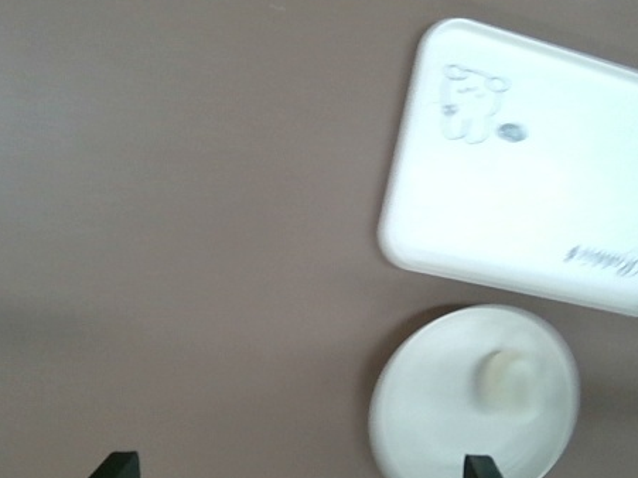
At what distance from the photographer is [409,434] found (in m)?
0.500

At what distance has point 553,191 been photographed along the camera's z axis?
20.19 inches

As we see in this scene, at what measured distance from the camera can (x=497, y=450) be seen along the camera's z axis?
519mm

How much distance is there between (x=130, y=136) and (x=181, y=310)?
14.8 centimetres

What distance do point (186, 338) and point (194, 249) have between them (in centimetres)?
7.7

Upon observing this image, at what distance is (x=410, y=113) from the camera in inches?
19.06

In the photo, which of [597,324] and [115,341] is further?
[597,324]

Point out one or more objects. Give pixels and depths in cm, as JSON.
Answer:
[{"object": "plate", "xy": [437, 423], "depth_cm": 50.7}, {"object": "bun", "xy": [504, 378], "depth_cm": 51.3}]

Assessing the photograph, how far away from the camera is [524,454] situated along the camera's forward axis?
52.0 cm

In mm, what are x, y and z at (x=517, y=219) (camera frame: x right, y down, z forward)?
(185, -17, 508)

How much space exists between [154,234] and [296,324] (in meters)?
0.143

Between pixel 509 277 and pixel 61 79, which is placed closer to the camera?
pixel 61 79

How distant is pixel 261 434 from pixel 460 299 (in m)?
0.222

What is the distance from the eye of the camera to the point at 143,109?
452mm

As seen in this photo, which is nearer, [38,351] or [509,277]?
[38,351]

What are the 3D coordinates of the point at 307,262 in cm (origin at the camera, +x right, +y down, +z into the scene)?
(-1.0, 2.1, 48.2)

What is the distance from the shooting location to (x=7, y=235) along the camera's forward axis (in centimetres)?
44.1

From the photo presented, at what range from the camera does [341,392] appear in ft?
1.622
